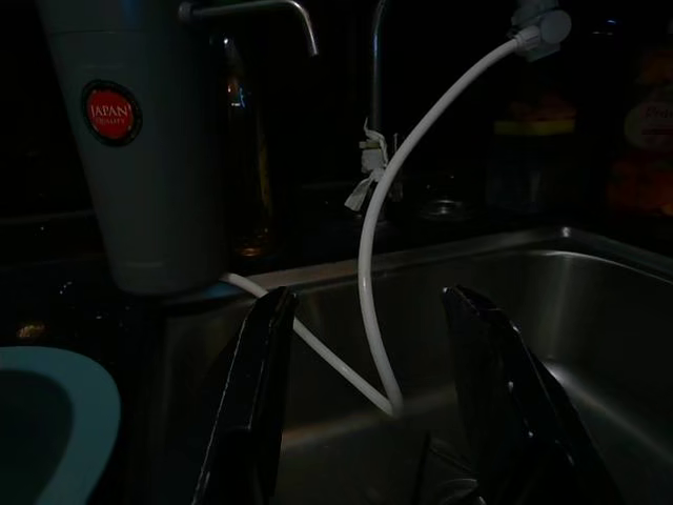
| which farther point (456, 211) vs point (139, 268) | point (456, 211) |
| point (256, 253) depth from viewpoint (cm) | 45.3 |
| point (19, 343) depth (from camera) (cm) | 31.4 |
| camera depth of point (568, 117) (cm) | 53.4 |
